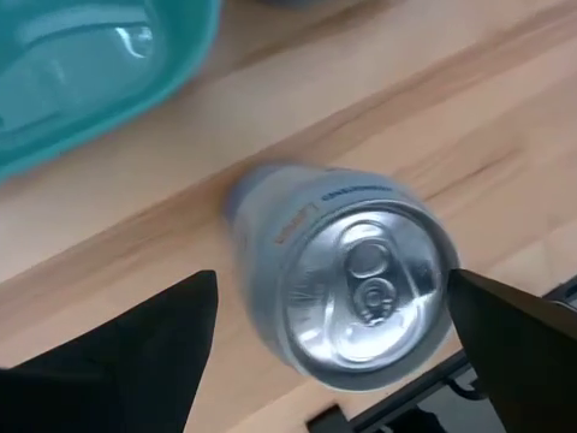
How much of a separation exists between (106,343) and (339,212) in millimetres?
61

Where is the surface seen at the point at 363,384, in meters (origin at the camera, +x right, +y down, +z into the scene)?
(0.021, 0.048, 0.109)

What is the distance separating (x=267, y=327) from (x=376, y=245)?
3.7 centimetres

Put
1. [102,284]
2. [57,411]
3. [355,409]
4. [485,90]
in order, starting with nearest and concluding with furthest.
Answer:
[57,411] → [102,284] → [485,90] → [355,409]

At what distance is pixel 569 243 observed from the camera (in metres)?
0.276

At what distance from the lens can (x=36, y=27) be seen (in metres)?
0.174

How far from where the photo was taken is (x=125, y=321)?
0.241ft

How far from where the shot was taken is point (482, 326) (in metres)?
0.088

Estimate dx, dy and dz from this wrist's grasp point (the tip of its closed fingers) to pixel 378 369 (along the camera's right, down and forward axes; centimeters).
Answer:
(1.4, 2.4, 0.1)

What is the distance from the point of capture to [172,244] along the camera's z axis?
0.210 m

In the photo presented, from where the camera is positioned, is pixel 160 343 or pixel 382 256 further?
pixel 382 256

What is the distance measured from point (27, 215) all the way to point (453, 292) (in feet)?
0.639

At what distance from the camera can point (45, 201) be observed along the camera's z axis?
0.630 feet

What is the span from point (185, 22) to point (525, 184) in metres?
0.231

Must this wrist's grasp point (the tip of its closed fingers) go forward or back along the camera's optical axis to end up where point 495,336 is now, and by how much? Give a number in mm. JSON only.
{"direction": "back", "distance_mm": 26}

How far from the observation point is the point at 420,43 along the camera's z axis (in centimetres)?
22.0

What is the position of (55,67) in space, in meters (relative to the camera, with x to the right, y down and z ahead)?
(-0.106, -0.068, 0.179)

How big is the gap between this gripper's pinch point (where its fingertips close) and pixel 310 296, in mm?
9

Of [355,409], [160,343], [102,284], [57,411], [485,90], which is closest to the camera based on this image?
[57,411]

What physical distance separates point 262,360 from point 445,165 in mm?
164

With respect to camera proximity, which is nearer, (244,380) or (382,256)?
(382,256)

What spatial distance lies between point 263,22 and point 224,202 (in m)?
0.095

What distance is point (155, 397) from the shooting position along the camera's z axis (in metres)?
0.078

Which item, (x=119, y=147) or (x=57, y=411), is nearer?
(x=57, y=411)

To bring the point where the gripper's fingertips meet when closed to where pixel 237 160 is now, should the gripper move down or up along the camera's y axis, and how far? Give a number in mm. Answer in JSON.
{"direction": "up", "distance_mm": 50}

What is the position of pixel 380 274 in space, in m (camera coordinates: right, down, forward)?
(0.025, 0.016, 0.107)

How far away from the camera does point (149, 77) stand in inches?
7.34
